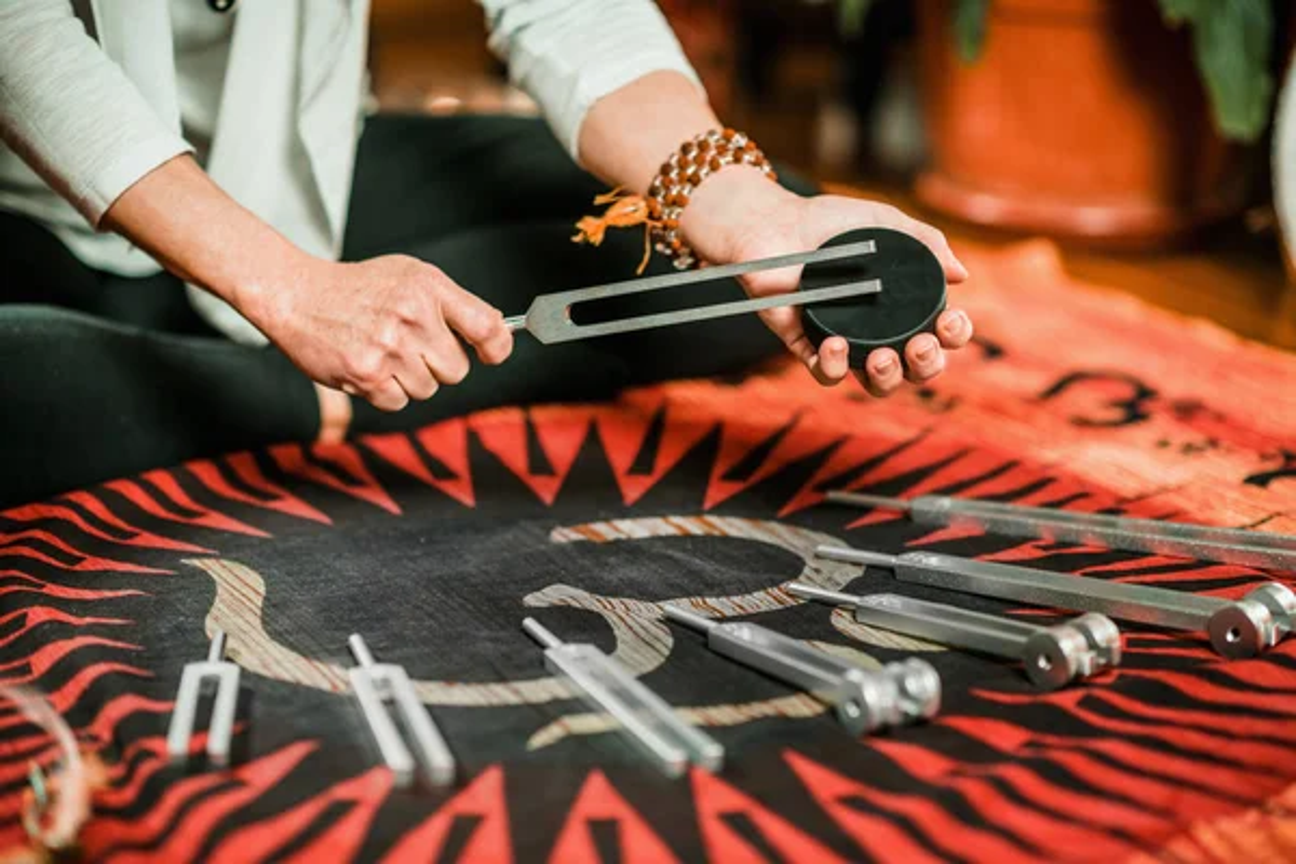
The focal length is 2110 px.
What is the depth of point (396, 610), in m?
0.96
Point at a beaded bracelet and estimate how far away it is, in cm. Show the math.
Pixel: (672, 195)
Edges: (592, 245), (750, 139)
Apparent span = sqrt((750 - 592)^2 + (245 - 139)^2) = 190 px
Physical span ≈ 9.8 cm
Distance from the camera = focal length * physical span / apparent span = 2110 * 9.8 / 190 = 108.8 cm
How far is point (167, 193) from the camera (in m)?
0.98
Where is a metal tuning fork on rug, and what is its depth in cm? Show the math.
Pixel: (1100, 595)
Edges: (815, 551), (1290, 625)
Apparent span = sqrt((1290 - 815)^2 + (625 - 551)^2) = 481 px
Physical span ≈ 20.8 cm
Distance from the camera = focal length * physical span / apparent span = 2110 * 20.8 / 481 = 91.2 cm
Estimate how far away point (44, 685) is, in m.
0.90
